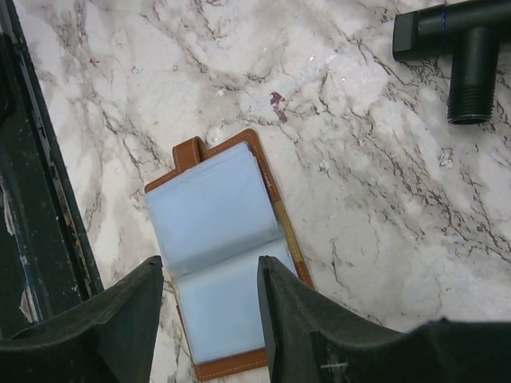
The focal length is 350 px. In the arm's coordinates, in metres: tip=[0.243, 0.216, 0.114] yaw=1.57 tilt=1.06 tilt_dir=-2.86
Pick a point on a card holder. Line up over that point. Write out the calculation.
Card holder: at (191, 152)
Going straight down, the gripper lands at: (284, 263)
Gap right in the image ≈ -0.064 m
Gap up in the image ≈ 0.083 m
Image right, in the arm's axes = (cos(yaw), sin(yaw)) = (cos(1.57), sin(1.57)) = (0.001, 1.000)
Image up, in the arm's axes = (-sin(yaw), cos(yaw)) = (-1.000, 0.001)
Move = gap right × image right + gap up × image up = -0.064 × (0.001, 1.000) + 0.083 × (-1.000, 0.001) = (-0.083, -0.064) m
New position = tip + move = (0.243, 0.216) + (-0.083, -0.064) = (0.160, 0.152) m
Distance to move = √((-0.083)² + (-0.064)²) = 0.105 m
Lined up already (within 0.02 m)? 0.105 ≥ 0.02, so no
